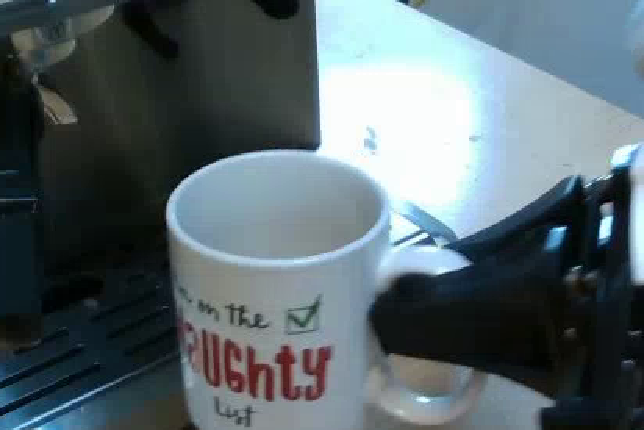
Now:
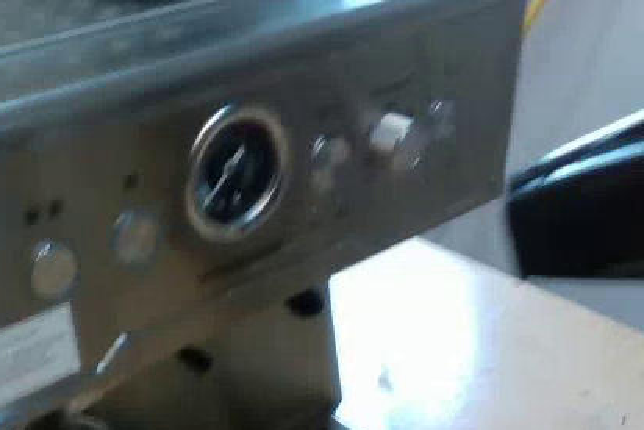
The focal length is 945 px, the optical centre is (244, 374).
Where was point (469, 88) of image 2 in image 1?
out of view
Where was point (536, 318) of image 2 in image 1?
[530, 93]
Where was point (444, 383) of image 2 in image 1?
[427, 147]
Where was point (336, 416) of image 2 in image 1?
[311, 156]
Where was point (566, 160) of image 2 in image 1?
out of view
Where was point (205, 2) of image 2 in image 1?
out of view
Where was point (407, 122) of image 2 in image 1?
out of view
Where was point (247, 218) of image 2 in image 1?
out of view
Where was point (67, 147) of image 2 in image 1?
out of view
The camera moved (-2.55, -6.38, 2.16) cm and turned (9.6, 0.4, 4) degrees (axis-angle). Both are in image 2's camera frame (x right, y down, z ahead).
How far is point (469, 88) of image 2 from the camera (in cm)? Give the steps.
Same point in image 1: out of view, so can't triangulate
Estimated depth ≈ 37.8 cm
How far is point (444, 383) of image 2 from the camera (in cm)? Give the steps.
Same point in image 1: (427, 147)
Lens distortion: small
Corrected for the turn = (427, 147) rotated by (-9.6, -0.4, -4) degrees = (405, 298)
Disparity in y = 298 − 383 = -85 px
Pixels from centre = 298 − 374 = -76 px
Depth = (focal length × move down − pixels from centre × move ahead) / disparity = (945 × (-6.38) − (-76) × 2.16) / (-85) = (-6029.1 − (-164.16)) / (-85) = -5864.94 / (-85) = 69.0 cm
